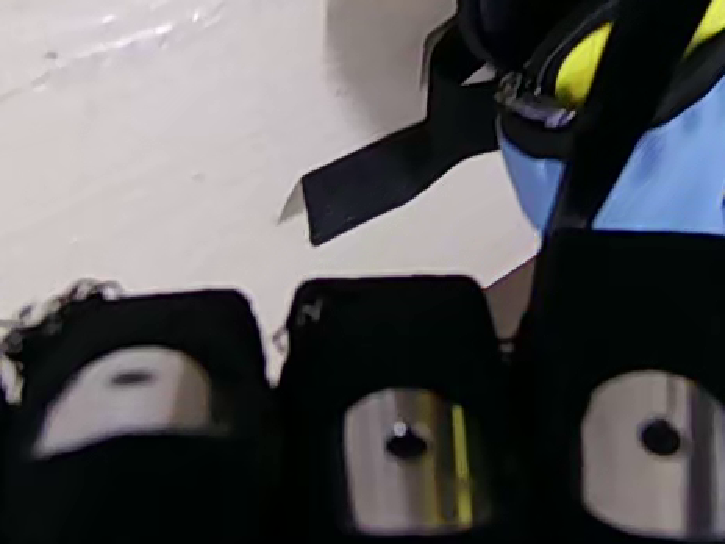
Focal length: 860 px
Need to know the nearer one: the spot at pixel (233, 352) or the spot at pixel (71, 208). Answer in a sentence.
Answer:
That would be the spot at pixel (233, 352).
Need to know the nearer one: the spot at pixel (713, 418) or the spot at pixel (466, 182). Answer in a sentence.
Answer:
That would be the spot at pixel (713, 418).
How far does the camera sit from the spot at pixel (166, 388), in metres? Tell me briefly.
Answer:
0.068 m from the camera.
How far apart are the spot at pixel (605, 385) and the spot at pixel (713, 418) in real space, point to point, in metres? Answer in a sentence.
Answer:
I get 0.008 m.
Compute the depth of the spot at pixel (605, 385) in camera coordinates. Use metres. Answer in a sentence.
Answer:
The depth is 0.065 m.
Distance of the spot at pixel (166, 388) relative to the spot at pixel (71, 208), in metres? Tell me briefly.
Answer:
Estimated: 0.153 m.
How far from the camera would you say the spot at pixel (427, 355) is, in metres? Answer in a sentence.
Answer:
The camera is 0.070 m from the spot at pixel (427, 355).
